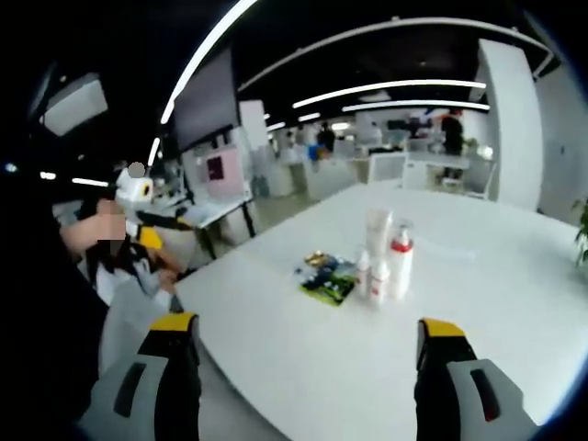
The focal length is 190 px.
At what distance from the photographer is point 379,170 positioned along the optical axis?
1.748 m

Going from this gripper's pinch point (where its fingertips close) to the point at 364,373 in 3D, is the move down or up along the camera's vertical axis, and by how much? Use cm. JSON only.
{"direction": "down", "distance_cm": 16.7}

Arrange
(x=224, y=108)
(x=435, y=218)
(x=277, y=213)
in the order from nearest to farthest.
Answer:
(x=224, y=108) < (x=435, y=218) < (x=277, y=213)

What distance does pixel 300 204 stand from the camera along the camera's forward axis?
11.157 ft

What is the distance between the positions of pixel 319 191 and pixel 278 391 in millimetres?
3079

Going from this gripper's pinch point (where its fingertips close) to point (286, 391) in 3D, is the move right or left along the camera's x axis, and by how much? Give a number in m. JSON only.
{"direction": "left", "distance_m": 0.041}

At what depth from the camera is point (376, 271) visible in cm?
31.6

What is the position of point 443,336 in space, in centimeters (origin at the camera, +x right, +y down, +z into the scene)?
(6.7, 5.2, 6.7)

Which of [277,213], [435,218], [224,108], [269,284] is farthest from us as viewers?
[277,213]

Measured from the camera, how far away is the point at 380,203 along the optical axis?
2.850 feet

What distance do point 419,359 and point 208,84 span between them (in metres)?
0.947

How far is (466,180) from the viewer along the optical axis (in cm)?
156.5

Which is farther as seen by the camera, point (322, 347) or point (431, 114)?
point (431, 114)

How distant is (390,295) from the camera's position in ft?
1.185

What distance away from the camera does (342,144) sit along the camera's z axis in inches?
149.88

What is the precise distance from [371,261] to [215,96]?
0.773 m

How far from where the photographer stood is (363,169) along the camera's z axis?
257.6cm

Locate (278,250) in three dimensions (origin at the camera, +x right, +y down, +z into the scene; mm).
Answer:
(-87, 67, 639)

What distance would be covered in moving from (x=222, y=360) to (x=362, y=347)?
25.6 cm

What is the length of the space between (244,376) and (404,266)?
1.132 ft

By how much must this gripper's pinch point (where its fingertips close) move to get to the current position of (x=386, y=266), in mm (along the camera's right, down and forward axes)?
(129, 9, 186)

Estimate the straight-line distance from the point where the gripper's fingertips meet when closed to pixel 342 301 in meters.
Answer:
0.283

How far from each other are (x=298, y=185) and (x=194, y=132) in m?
3.416

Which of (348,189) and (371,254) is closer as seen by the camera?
(371,254)

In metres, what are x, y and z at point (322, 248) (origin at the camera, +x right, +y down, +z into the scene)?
(0.052, 0.057, 0.603)

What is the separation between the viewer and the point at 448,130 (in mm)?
3124

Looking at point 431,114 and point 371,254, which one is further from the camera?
point 431,114
